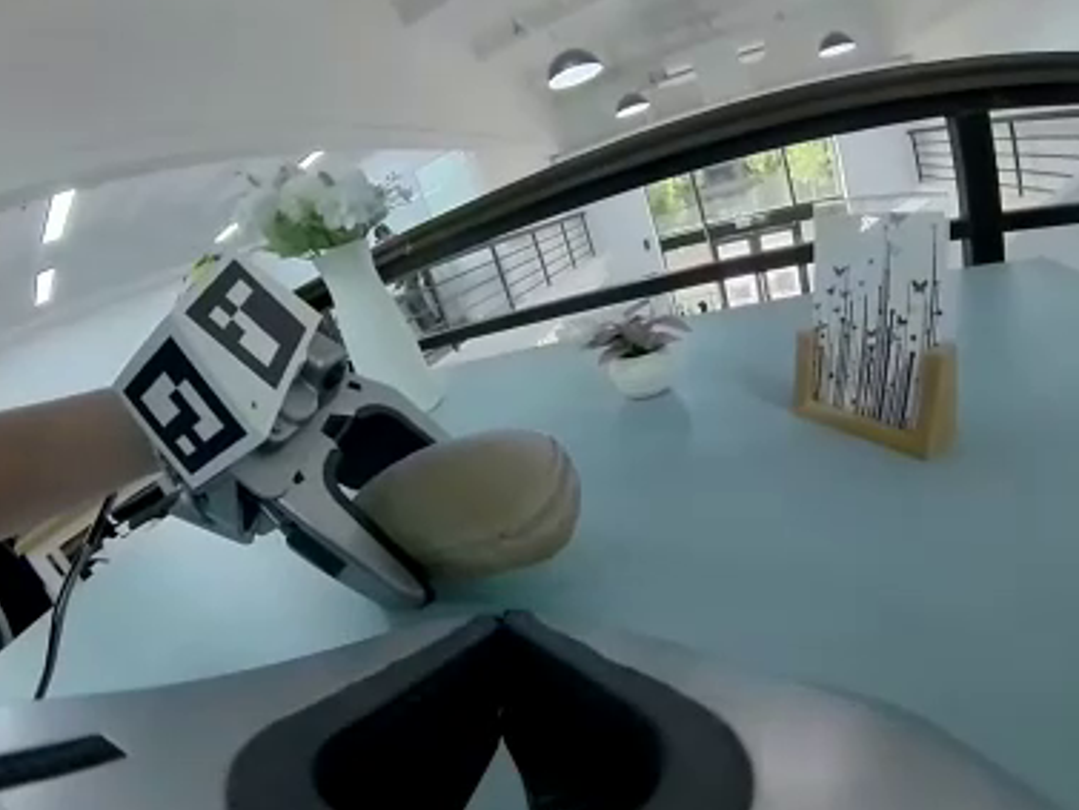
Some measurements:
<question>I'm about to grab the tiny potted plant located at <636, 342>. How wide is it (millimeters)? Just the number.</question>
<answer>75</answer>
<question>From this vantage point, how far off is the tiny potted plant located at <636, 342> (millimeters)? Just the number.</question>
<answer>356</answer>
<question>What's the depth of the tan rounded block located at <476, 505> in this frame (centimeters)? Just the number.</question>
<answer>18.8</answer>
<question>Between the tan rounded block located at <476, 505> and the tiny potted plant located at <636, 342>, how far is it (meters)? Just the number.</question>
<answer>0.228</answer>
